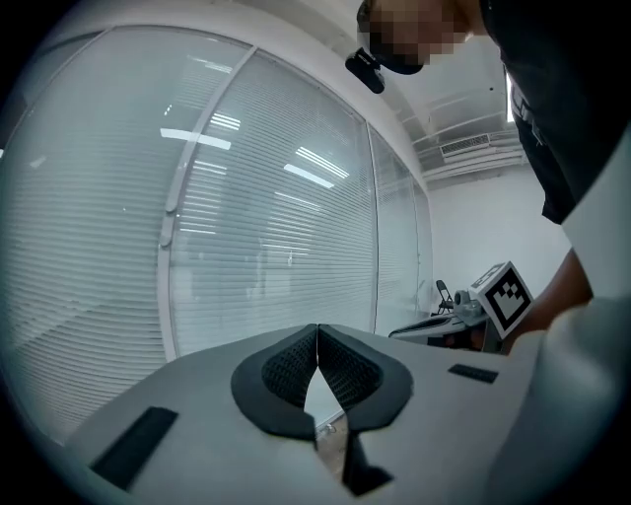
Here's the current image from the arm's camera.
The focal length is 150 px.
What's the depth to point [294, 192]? The camera is 57.8 centimeters from point [294, 192].
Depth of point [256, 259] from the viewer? That's 47.9 centimeters.
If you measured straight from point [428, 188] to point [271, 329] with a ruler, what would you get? 338.9 centimeters
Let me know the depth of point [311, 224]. 62.4 centimeters from the camera.
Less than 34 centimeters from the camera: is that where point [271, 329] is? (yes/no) no
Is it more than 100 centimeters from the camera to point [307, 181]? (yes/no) no
